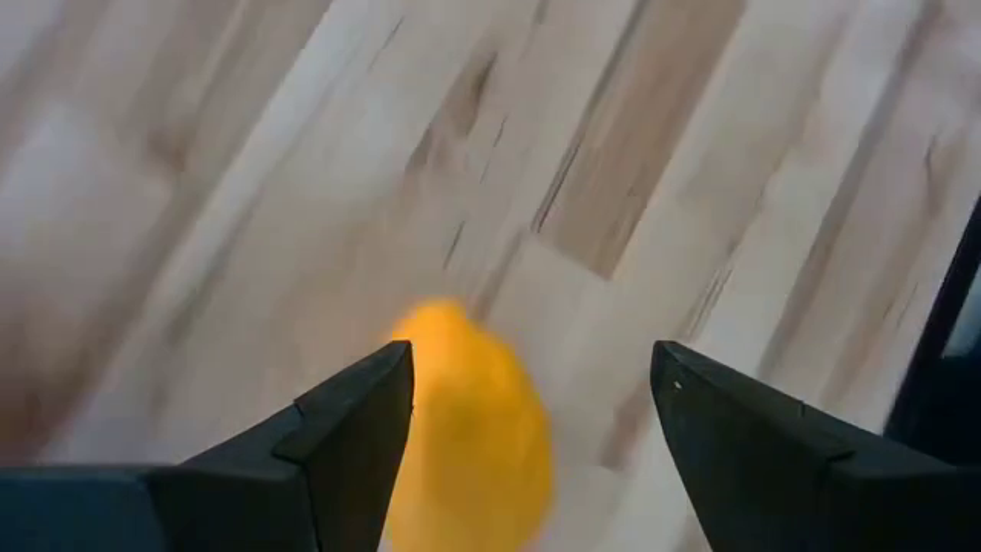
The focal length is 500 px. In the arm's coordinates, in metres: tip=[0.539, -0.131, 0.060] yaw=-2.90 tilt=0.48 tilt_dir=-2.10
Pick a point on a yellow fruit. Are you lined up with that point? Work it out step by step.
Yellow fruit: at (471, 497)
Spot straight below the gripper: (500, 350)
Error right in the image ≈ -0.010 m
Error up in the image ≈ -0.034 m
Image right, in the arm's axes = (cos(yaw), sin(yaw)) = (cos(-2.90), sin(-2.90)) = (-0.971, -0.239)
Image up, in the arm's axes = (-sin(yaw), cos(yaw)) = (0.239, -0.971)
Move = error right · image right + error up · image up = -0.010 · (-0.971, -0.239) + (-0.034) · (0.239, -0.971) = (0.002, 0.035) m
New position = tip + move = (0.539, -0.131) + (0.002, 0.035) = (0.541, -0.096) m
Distance to move = √(0.002² + 0.035²) = 0.035 m
Lined up (within 0.02 m)? 0.035 ≥ 0.02, so no
